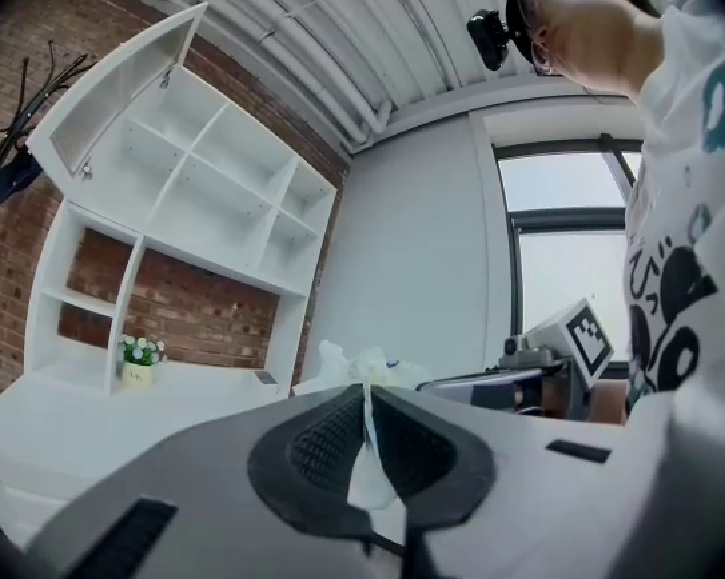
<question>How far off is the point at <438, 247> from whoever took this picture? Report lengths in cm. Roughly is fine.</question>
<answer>99 centimetres.</answer>
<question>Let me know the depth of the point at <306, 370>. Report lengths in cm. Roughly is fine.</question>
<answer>124 centimetres.</answer>
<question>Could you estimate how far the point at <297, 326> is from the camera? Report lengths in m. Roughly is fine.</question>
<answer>0.94 metres.</answer>
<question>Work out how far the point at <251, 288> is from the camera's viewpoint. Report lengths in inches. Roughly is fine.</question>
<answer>40 inches.</answer>
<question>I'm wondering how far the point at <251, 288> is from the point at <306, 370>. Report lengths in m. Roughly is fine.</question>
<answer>0.62 metres.</answer>
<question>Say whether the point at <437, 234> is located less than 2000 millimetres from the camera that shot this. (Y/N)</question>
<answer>Y.</answer>
